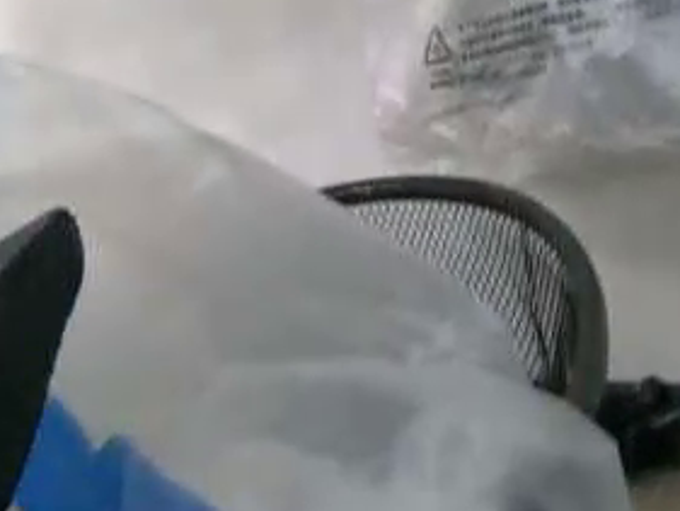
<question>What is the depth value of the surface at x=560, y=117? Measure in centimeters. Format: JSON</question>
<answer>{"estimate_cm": 42.0}</answer>
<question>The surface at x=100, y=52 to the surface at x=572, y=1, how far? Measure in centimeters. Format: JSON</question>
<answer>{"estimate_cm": 45.8}</answer>
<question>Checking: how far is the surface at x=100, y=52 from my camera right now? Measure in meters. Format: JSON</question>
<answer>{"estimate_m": 0.706}</answer>
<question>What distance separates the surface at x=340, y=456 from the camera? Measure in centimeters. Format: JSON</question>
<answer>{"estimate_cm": 14.9}</answer>
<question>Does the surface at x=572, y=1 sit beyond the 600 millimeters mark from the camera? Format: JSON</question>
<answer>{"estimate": false}</answer>
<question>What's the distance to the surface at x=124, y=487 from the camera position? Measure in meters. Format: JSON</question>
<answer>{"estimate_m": 0.122}</answer>
